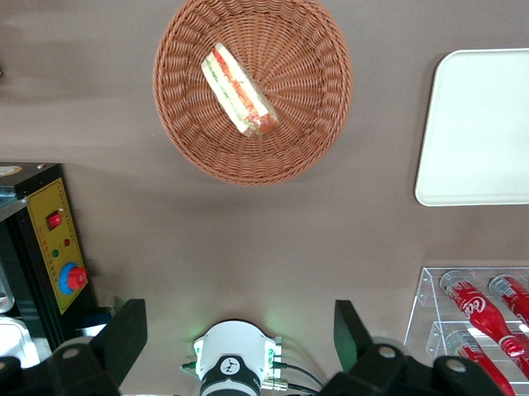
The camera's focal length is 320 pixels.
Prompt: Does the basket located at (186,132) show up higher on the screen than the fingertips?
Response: Yes.

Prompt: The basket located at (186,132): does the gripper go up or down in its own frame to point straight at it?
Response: Up.

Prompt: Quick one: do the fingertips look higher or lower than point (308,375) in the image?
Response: Higher.

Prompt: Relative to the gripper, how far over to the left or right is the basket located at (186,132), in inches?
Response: 4.5 in to the left.

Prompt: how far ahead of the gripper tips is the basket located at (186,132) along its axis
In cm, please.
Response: Roughly 37.6 cm.

